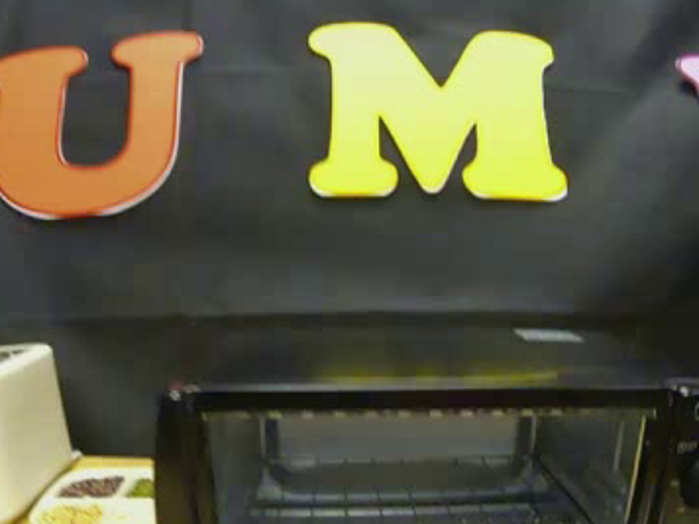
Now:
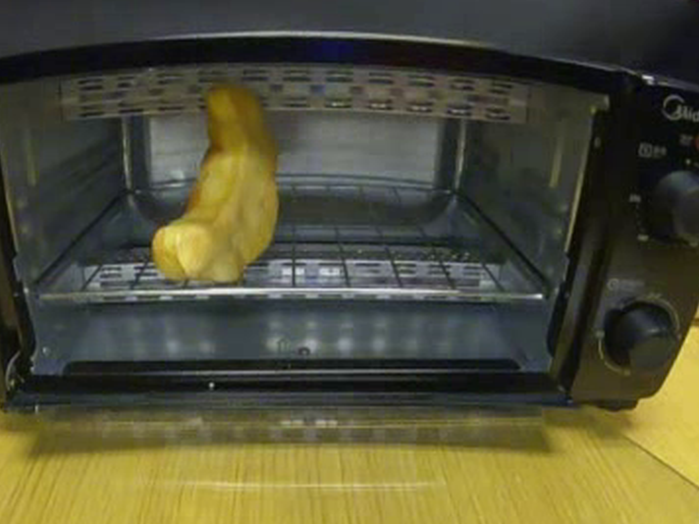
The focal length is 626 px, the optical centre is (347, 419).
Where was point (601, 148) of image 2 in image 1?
[650, 446]
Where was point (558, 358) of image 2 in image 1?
out of view
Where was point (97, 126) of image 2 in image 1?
[253, 421]
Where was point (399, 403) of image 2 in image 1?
out of view
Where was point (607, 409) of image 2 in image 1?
out of view
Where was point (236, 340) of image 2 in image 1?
out of view
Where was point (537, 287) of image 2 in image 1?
out of view
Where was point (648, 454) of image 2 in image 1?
out of view
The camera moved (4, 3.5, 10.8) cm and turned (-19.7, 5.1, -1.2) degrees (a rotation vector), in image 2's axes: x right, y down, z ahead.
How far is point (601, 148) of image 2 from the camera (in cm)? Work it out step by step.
Match in image 1: (650, 446)
Lens distortion: too large to triangulate
Estimated depth ≈ 22.2 cm
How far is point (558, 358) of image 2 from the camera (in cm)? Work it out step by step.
Match in image 1: out of view, so can't triangulate
Estimated depth ≈ 28.6 cm
